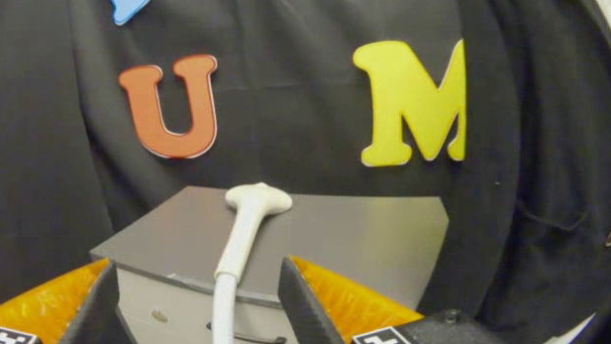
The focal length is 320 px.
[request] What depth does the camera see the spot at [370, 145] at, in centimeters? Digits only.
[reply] 68.8
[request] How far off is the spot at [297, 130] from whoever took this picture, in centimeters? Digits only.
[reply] 70.4
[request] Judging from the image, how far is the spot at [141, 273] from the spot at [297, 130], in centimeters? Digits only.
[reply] 47.6
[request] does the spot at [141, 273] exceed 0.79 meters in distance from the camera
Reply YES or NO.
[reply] NO
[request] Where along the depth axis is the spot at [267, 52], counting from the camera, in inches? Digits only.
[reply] 25.6
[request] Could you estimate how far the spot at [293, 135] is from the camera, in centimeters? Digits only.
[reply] 71.0
